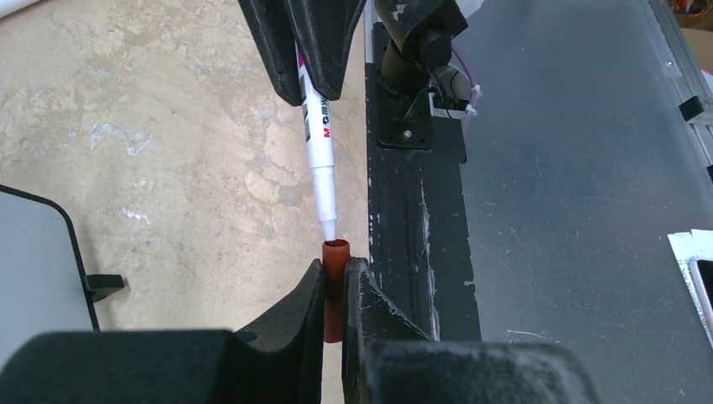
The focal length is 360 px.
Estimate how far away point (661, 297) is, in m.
0.423
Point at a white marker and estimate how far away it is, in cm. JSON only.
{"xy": [315, 104], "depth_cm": 13.4}
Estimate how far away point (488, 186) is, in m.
0.434
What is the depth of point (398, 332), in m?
0.076
